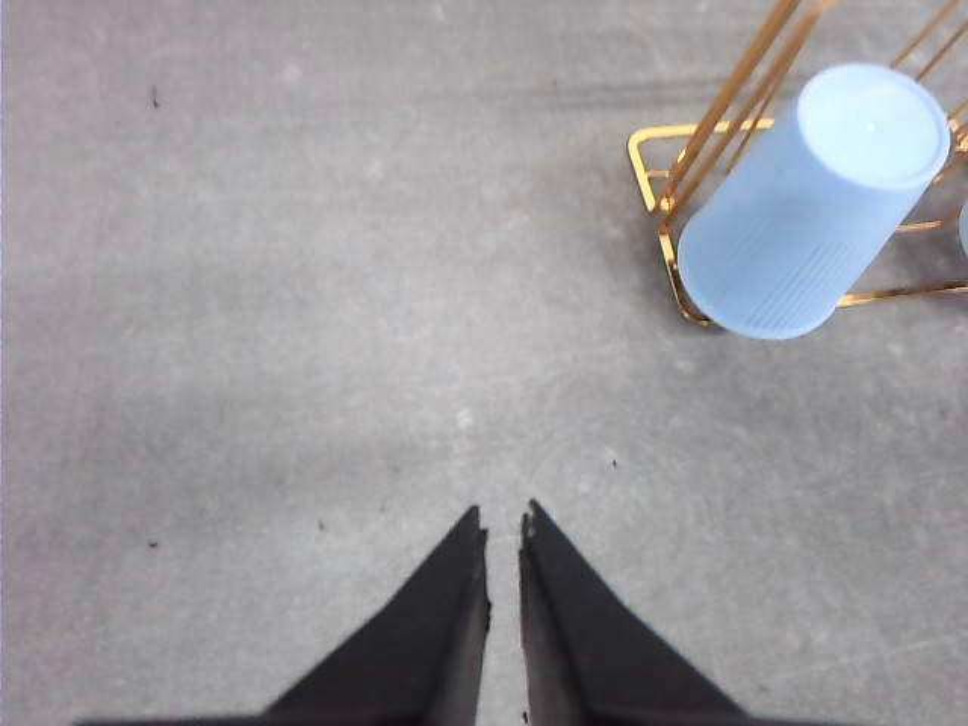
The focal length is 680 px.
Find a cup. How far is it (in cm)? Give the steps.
Pixel: (822, 189)
Opposite edges: (715, 321), (912, 80)
Apparent size = √((912 - 715)² + (321 - 80)²) = 311 px
Actual size ≈ 12.9 cm
Distance = focal length · actual size / apparent size = 680 · 12.9 / 311 = 28.2 cm
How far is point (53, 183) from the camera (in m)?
0.37
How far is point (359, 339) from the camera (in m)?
0.36
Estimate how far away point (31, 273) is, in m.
0.35
